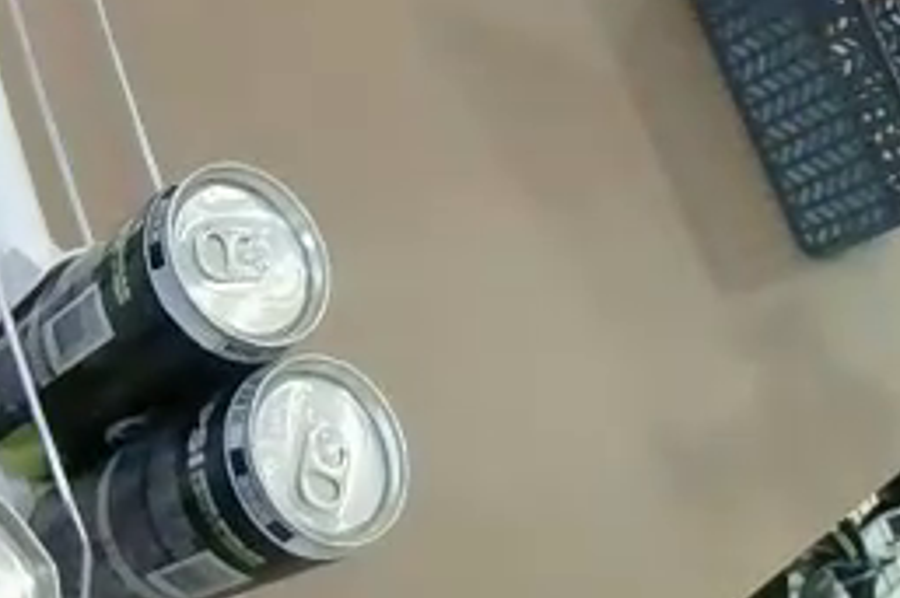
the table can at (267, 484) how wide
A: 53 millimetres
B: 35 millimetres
A
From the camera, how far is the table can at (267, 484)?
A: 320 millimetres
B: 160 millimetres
A
